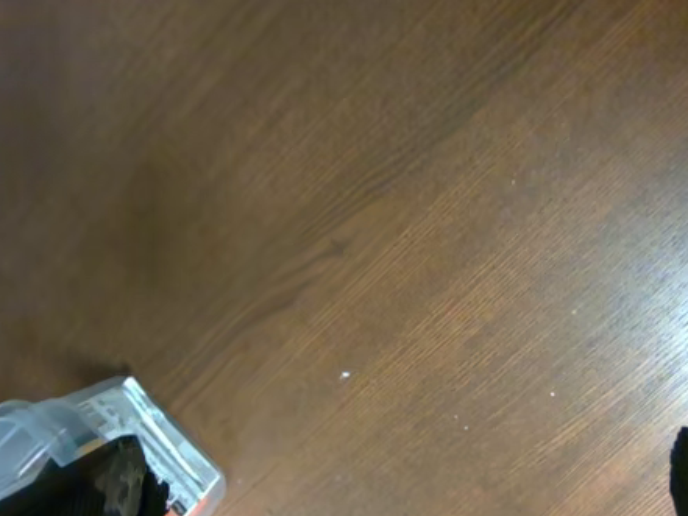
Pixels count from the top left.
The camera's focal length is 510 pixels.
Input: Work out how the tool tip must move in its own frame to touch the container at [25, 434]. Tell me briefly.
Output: Shift 19.3 cm left, 11.3 cm down and 13.3 cm forward.
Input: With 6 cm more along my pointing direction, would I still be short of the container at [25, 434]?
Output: Yes.
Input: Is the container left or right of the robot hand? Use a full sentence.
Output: Relative to the end effector, the container falls on the left.
